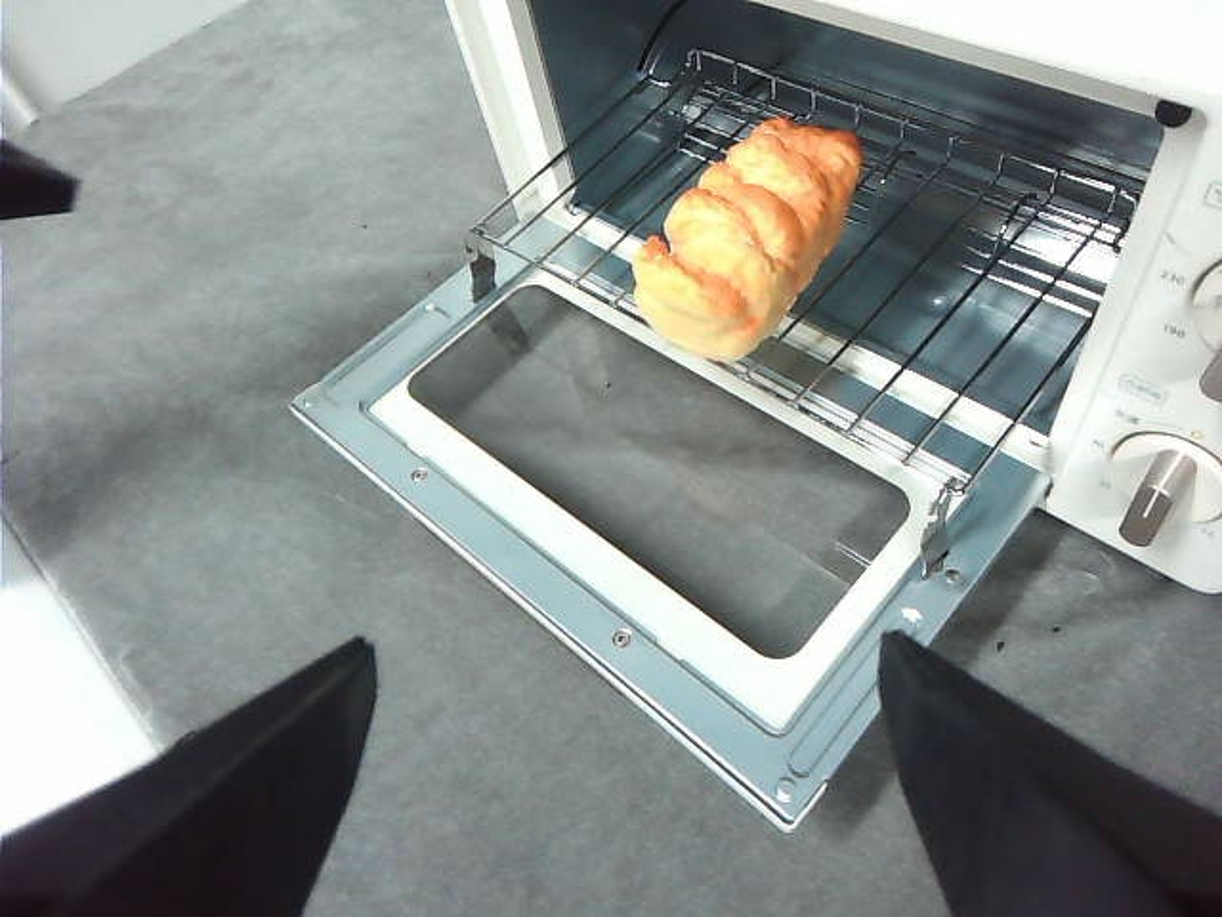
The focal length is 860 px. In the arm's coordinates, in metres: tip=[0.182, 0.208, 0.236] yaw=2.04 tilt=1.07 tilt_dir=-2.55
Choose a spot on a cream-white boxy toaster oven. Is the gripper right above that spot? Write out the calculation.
Cream-white boxy toaster oven: pixel (1146, 251)
Spot straight below the gripper: below the picture
Error right in the picture ≈ 0.128 m
Error up in the picture ≈ 0.133 m
Picture right, in the arm's axes = (cos(yaw), sin(yaw)) = (cos(2.04), sin(2.04)) = (-0.452, 0.892)
Picture up, in the arm's axes = (-sin(yaw), cos(yaw)) = (-0.892, -0.452)
Move = error right × picture right + error up × picture up = 0.128 × (-0.452, 0.892) + 0.133 × (-0.892, -0.452) = (-0.176, 0.054) m
New position = tip + move = (0.182, 0.208) + (-0.176, 0.054) = (0.006, 0.262) m
Length of the move = √((-0.176)² + 0.054²) = 0.184 m
Lined up (within 0.02 m)? 0.184 ≥ 0.02, so no
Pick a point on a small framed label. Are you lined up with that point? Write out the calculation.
Small framed label: pixel (1144, 388)
Spot straight below the gripper: below the picture
Error right in the picture ≈ 0.137 m
Error up in the picture ≈ 0.127 m
Picture right, in the arm's axes = (cos(yaw), sin(yaw)) = (cos(2.04), sin(2.04)) = (-0.452, 0.892)
Picture up, in the arm's axes = (-sin(yaw), cos(yaw)) = (-0.892, -0.452)
Move = error right × picture right + error up × picture up = 0.137 × (-0.452, 0.892) + 0.127 × (-0.892, -0.452) = (-0.175, 0.065) m
New position = tip + move = (0.182, 0.208) + (-0.175, 0.065) = (0.007, 0.273) m
Length of the move = √((-0.175)² + 0.065²) = 0.187 m
Lined up (within 0.02 m)? 0.187 ≥ 0.02, so no
